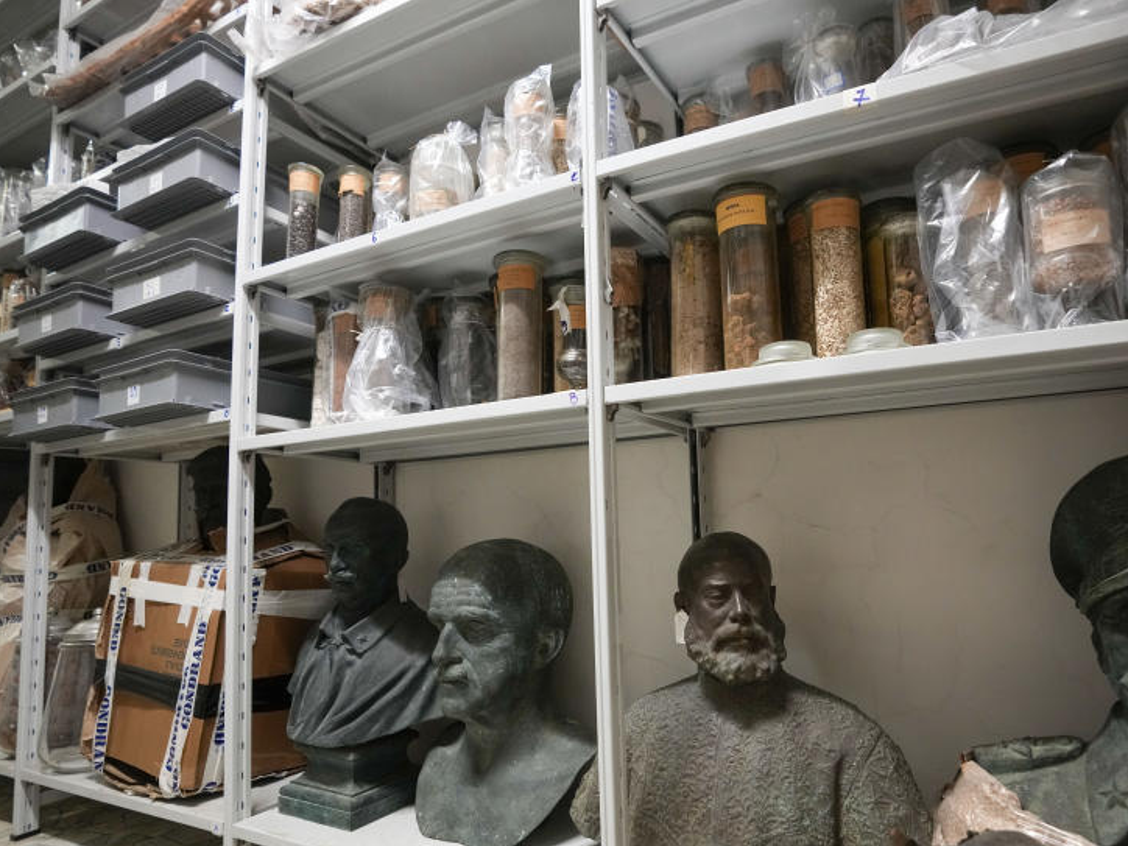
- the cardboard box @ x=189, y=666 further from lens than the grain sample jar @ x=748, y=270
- yes
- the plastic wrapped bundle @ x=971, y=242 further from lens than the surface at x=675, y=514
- no
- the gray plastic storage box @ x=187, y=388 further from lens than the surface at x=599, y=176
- yes
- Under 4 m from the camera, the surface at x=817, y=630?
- yes
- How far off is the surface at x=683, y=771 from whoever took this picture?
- 127.5 cm
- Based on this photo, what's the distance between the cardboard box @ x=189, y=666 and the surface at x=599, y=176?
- 141.3 cm
